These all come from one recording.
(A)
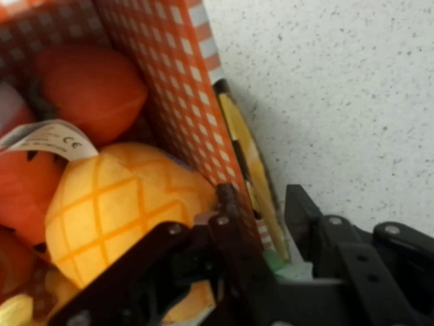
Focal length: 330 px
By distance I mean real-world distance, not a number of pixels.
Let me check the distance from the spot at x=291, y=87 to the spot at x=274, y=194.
About 6.3 cm
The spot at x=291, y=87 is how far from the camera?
About 18.7 cm
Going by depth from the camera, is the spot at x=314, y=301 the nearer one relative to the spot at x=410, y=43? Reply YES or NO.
YES
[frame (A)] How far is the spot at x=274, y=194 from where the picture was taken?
About 20.1 cm
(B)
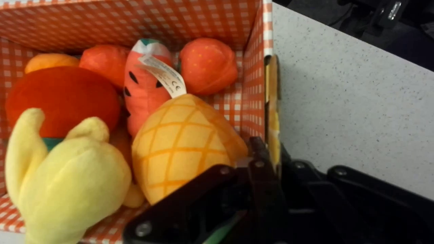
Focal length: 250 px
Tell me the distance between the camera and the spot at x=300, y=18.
About 25.2 cm
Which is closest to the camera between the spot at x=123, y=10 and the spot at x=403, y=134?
The spot at x=123, y=10
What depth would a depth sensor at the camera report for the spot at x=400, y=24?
About 27.0 cm
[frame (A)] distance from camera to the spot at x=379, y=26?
About 17.3 cm
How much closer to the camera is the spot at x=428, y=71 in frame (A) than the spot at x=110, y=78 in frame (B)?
5.8 cm
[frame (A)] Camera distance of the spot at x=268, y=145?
About 19.7 cm
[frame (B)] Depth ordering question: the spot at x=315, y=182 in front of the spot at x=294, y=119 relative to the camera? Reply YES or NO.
YES
